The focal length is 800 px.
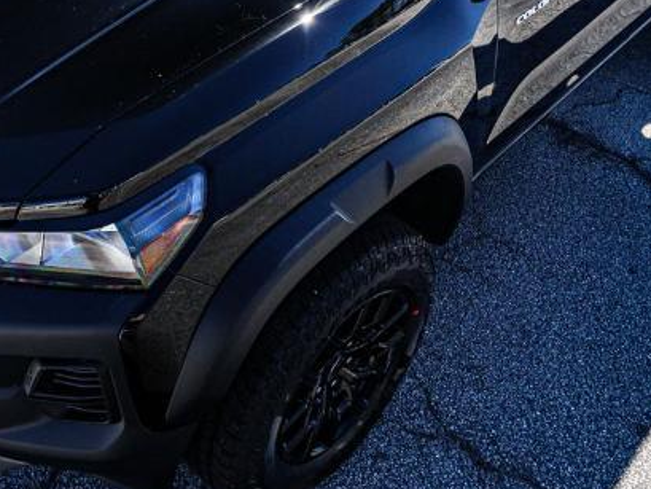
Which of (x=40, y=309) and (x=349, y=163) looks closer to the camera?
(x=40, y=309)

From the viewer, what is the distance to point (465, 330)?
9.11ft

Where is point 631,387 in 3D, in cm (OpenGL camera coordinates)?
(95, -43, -262)

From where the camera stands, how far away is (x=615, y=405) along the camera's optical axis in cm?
257

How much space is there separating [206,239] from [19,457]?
600 mm

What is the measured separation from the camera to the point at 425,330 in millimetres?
2738

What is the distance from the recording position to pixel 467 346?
273 centimetres

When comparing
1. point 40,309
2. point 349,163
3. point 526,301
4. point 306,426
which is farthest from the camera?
point 526,301

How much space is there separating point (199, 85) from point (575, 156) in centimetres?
231

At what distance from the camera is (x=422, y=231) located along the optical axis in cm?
240

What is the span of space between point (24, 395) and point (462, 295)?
165cm

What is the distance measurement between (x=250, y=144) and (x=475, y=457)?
4.17ft

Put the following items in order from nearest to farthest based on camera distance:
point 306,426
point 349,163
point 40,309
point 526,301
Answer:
point 40,309 → point 349,163 → point 306,426 → point 526,301

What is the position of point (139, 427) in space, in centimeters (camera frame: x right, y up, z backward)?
(-38, -36, -169)

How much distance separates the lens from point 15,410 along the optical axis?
165 cm

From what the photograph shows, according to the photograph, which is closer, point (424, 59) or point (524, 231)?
point (424, 59)

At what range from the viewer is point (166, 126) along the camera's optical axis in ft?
5.17

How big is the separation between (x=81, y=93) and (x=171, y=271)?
0.42 metres

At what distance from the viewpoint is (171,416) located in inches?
67.1

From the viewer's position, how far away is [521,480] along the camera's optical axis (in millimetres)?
2390

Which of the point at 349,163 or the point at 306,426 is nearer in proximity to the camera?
the point at 349,163

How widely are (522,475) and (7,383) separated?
146 cm

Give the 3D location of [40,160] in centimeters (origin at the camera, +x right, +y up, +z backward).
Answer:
(-55, 17, -154)
